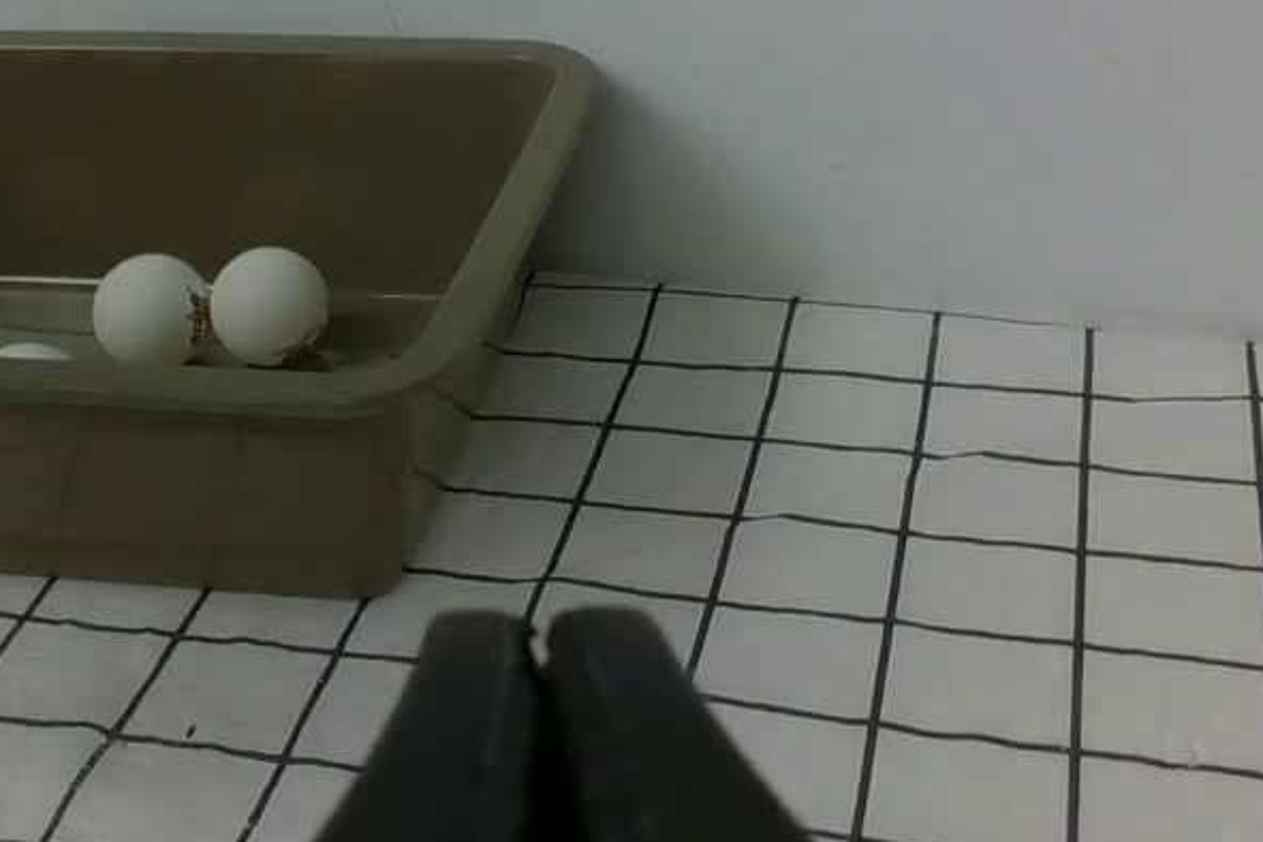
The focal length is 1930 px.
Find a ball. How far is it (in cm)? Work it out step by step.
Location: (270, 300)
Endpoints: (210, 306), (328, 306)
Span in pixels = 328 - 210 = 118 px
True span ≈ 3.9 cm
Depth = focal length × true span / span in pixels = 1930 × 3.9 / 118 = 63.8 cm
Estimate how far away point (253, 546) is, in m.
0.539
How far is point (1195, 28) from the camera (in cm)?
58.0
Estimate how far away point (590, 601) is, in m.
0.539
